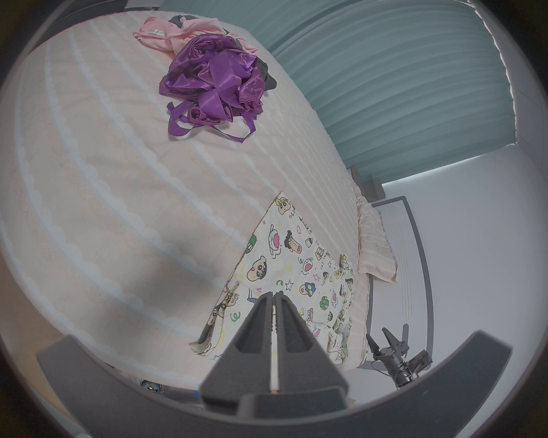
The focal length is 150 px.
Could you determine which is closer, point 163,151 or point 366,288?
point 163,151

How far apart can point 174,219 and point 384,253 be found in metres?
1.17

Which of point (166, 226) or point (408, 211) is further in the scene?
point (408, 211)

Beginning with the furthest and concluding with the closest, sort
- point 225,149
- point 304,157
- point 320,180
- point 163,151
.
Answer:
point 320,180, point 304,157, point 225,149, point 163,151

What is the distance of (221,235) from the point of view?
0.725ft

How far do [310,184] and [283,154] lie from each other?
14.8 cm

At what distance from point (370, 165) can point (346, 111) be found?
65.9cm

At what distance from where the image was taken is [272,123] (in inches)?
16.76

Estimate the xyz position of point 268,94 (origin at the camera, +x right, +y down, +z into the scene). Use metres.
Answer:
(-0.018, -0.485, 0.469)

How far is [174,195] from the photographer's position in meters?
0.18

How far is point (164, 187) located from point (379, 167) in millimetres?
1895

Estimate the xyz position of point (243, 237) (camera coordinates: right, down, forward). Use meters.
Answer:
(-0.050, 0.033, 0.250)

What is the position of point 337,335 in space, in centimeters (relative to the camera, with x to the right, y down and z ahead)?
(20.3, 36.8, 36.7)

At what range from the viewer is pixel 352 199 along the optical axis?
1030 mm

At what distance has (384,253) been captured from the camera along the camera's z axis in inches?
33.99

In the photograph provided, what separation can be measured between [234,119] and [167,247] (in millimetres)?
301

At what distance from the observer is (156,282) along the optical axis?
0.454 feet

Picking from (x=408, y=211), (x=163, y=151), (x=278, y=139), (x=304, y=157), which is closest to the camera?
(x=163, y=151)

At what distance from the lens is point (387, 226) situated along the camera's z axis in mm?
1156

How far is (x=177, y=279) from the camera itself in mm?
158

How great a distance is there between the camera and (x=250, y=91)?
274 millimetres

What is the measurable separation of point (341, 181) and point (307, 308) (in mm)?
834

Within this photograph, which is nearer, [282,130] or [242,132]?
[242,132]
